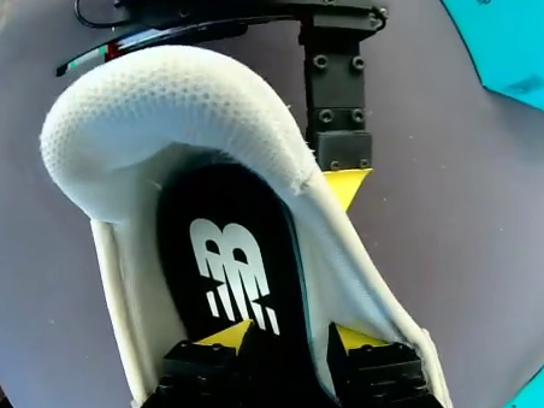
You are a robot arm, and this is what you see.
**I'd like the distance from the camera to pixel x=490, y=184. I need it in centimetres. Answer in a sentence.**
I'd say 15.9 centimetres.

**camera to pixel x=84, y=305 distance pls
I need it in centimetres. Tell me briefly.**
Looks like 13.4 centimetres.

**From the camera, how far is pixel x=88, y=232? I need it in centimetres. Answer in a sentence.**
It's roughly 13.8 centimetres from the lens.

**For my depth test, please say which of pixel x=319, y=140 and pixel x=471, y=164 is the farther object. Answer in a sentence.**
It would be pixel x=471, y=164.

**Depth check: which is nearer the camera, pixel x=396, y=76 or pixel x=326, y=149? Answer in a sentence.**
Pixel x=326, y=149 sits closer.

